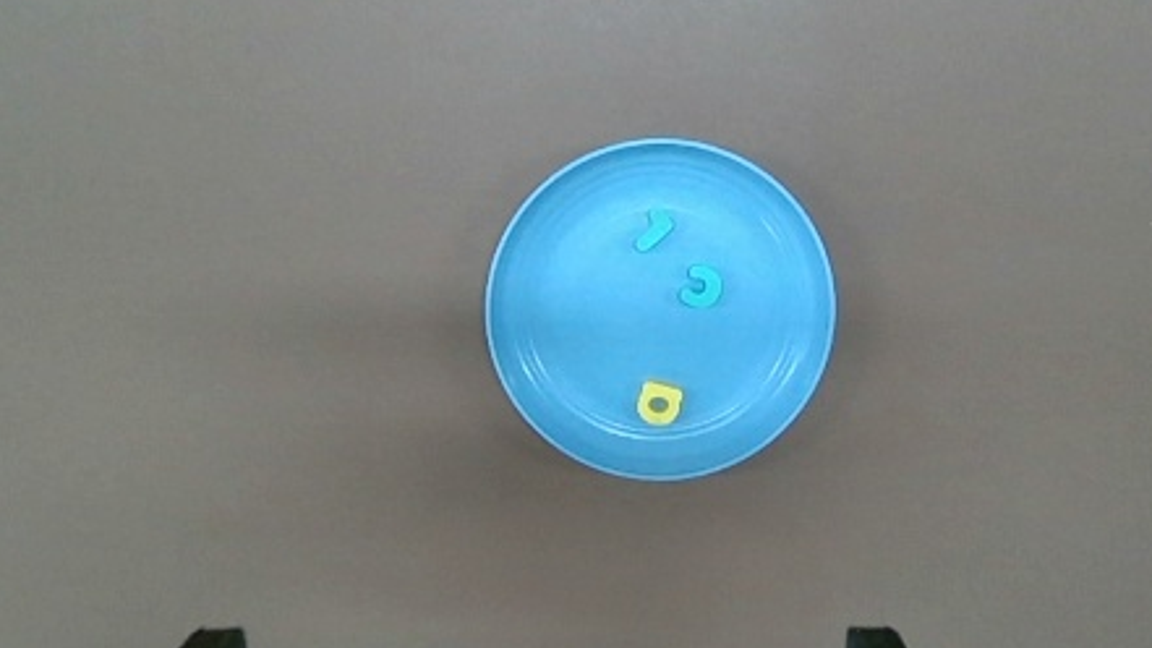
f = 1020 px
Measured from the camera, the blue plate is 59.1 centimeters away.
To fit around the blue plate, the fingers should spread 19.7 centimeters.
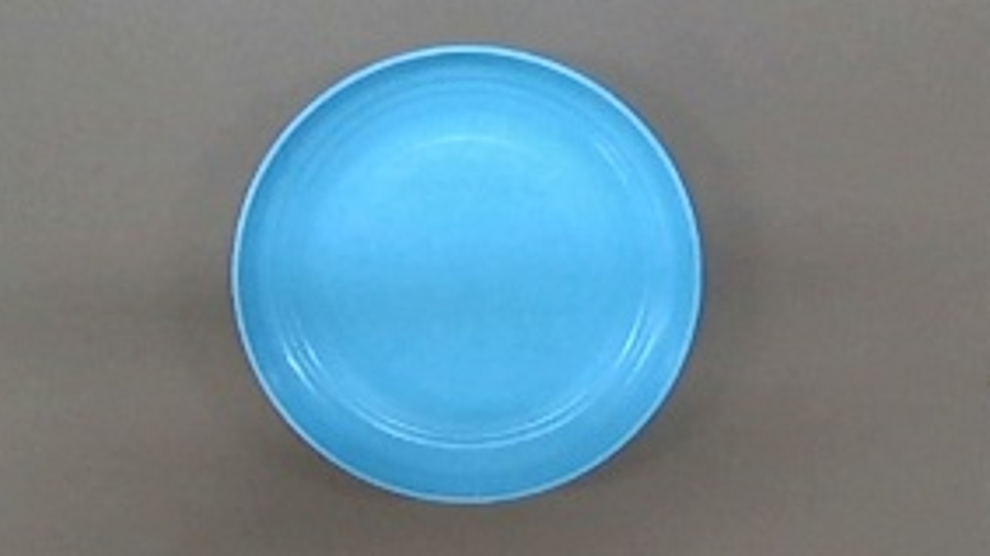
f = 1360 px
Measured from the camera, the blue plate is 58.8 centimeters away.
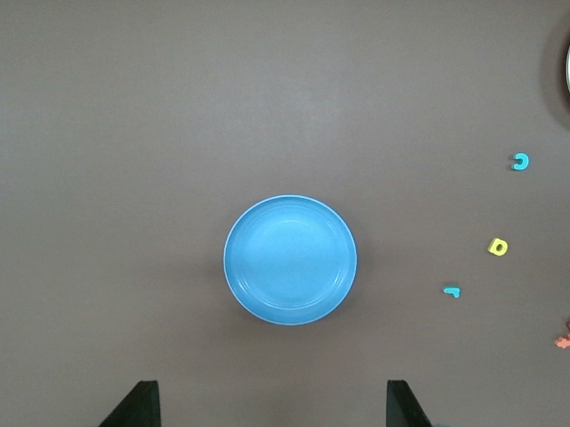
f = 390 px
Measured from the camera, the blue plate is 59.0 centimeters away.
